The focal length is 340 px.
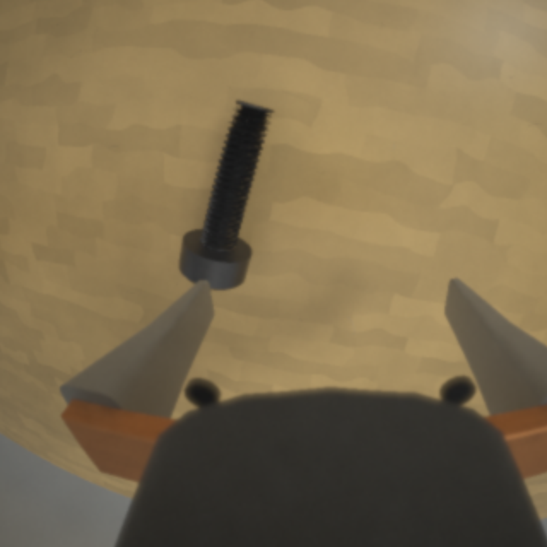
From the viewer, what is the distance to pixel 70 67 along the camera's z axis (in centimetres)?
13.2

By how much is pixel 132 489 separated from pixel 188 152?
13.76 inches

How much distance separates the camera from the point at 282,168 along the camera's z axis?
0.459 ft

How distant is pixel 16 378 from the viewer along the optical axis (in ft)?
0.833

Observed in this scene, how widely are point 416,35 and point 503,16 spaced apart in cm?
4.4

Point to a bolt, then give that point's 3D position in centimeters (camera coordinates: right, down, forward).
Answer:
(228, 205), at (-1.8, -2.5, 12.9)

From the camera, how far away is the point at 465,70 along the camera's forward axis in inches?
4.24

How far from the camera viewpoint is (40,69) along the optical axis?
0.440ft

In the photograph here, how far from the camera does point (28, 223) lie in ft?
0.575

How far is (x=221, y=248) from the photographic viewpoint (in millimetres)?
137

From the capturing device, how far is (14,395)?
10.65 inches

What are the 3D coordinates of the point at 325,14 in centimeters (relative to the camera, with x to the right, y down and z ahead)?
(1.7, -10.3, 10.9)

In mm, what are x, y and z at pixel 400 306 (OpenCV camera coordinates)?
(62, 17, 160)
